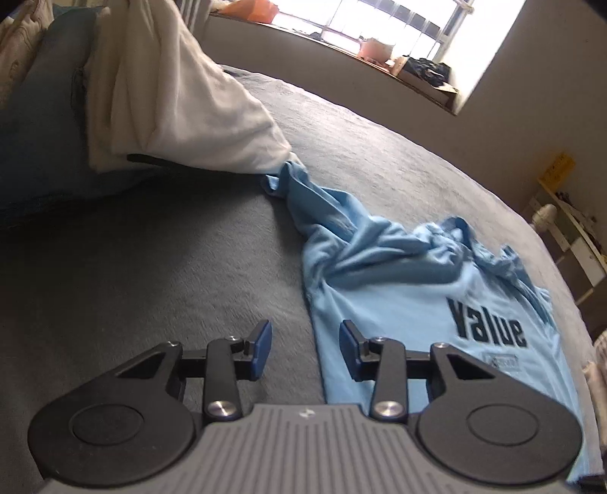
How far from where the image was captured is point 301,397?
163 mm

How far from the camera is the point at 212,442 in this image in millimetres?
45

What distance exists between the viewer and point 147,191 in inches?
8.70

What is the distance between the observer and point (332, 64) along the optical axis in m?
1.154

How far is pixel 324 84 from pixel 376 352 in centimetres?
144.5

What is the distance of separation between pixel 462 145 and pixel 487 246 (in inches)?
46.23

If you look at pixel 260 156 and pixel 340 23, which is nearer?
pixel 260 156

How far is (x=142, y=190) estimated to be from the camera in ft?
0.719

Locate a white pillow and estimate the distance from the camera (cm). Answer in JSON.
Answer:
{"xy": [171, 103], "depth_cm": 16.4}

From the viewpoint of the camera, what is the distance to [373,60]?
55.82 inches

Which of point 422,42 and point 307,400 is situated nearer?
point 307,400

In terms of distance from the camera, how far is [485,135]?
123.6cm

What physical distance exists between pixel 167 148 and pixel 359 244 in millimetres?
190

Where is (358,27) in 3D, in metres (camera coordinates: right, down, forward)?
(0.372, -1.697, 1.542)

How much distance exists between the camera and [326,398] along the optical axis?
0.168m

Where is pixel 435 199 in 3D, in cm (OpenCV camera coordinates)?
(24.3, -11.1, 49.1)

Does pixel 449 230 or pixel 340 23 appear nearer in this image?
pixel 449 230

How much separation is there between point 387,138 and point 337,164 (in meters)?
0.317
